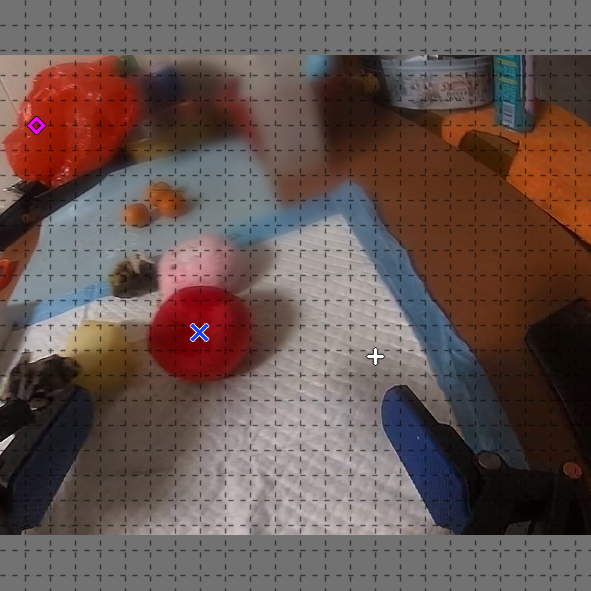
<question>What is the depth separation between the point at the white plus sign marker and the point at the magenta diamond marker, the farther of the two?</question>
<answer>About 182 mm.</answer>
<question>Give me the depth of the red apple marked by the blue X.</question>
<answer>I'd say 209 mm.</answer>
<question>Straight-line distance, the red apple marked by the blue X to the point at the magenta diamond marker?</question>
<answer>Roughly 518 mm.</answer>
